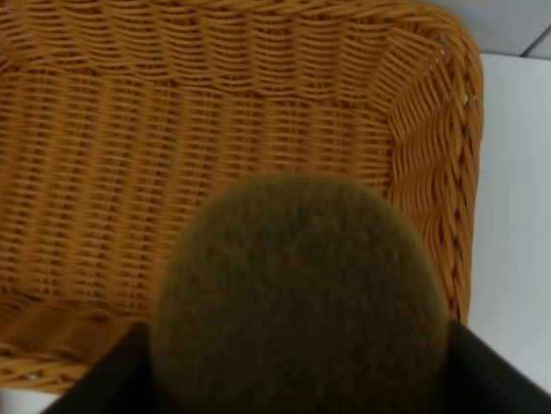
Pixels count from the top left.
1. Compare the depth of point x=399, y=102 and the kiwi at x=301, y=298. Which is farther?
point x=399, y=102
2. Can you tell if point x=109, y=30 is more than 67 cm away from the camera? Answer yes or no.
no
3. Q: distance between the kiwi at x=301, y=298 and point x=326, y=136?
25.2 cm
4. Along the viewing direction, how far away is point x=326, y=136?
33.9 cm
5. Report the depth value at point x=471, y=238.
27.4 cm
